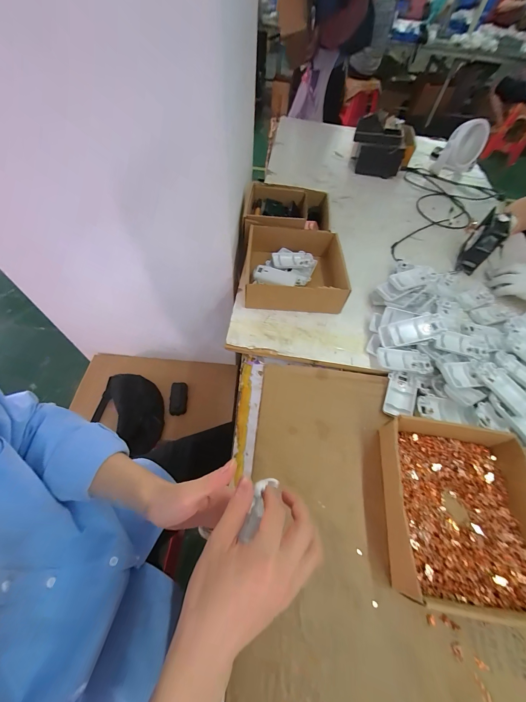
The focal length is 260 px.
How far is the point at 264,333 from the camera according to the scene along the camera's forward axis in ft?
1.690

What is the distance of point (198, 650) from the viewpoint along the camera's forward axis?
19.8cm

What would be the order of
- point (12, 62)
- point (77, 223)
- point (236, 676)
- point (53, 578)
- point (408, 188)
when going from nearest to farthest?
point (236, 676) → point (53, 578) → point (12, 62) → point (77, 223) → point (408, 188)

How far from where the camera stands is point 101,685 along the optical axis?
1.087 feet

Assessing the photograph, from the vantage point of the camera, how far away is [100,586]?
0.350 m

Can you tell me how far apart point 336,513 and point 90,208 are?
2.503 feet

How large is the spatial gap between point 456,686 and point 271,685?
20.3 cm

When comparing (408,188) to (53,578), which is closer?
(53,578)

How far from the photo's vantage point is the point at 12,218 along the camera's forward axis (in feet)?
1.939

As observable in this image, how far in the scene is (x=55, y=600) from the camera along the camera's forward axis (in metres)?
0.325

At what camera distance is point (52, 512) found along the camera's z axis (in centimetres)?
35.9

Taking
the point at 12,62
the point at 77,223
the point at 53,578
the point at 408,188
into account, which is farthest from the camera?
the point at 408,188

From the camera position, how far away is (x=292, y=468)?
40.6cm

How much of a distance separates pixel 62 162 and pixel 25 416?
0.510 m

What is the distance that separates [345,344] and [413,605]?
38.1 centimetres

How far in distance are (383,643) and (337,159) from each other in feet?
3.895

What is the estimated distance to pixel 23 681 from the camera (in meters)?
0.272

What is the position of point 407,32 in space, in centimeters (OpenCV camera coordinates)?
(92.7, -203.6, 168.1)

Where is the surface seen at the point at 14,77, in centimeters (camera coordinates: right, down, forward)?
(-40.7, -44.8, 43.1)

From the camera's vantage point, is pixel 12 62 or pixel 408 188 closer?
pixel 12 62

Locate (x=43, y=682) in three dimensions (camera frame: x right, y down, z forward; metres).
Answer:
(-0.233, 0.352, 0.279)

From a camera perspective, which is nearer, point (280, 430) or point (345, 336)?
point (280, 430)

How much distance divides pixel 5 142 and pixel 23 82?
5.10 inches
